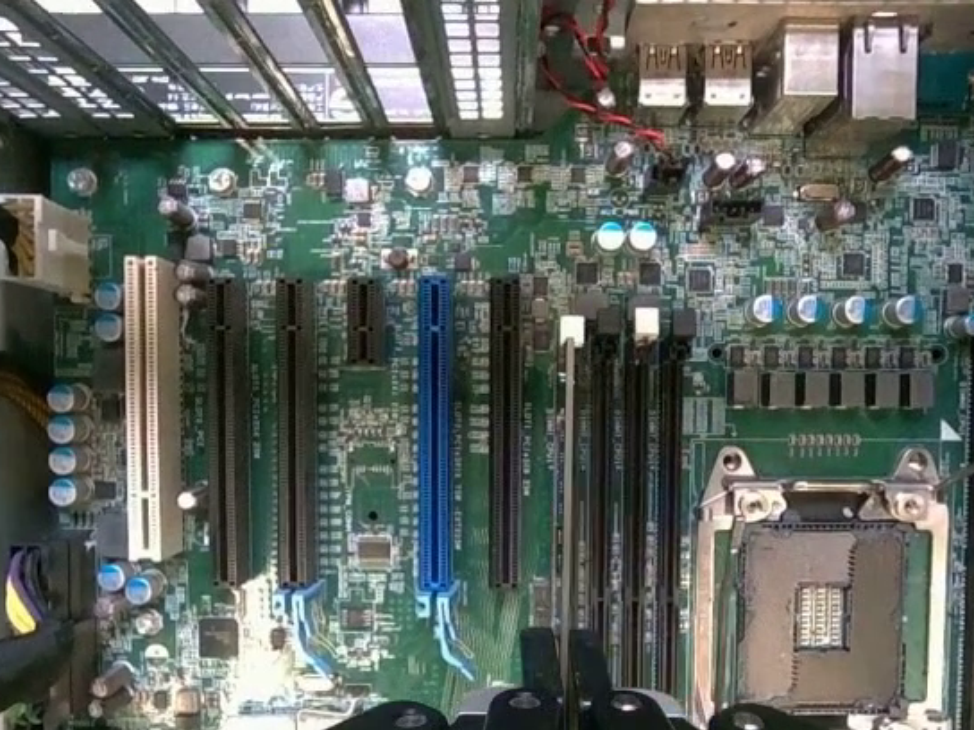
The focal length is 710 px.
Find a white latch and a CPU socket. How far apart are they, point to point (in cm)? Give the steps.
White latch: at (573, 331), depth: about 19.1 cm
CPU socket: at (820, 600), depth: about 21.1 cm
Offset in the image plane: about 10.9 cm
Depth offset = 21.1 - 19.1 = 2.0 cm
Straight-line distance = sqrt(offset in the image plane^2 + depth offset^2) = sqrt(10.9^2 + 2.0^2) = 11.1 cm
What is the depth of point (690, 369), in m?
0.210
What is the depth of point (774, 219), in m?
0.207
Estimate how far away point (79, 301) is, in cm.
20.8
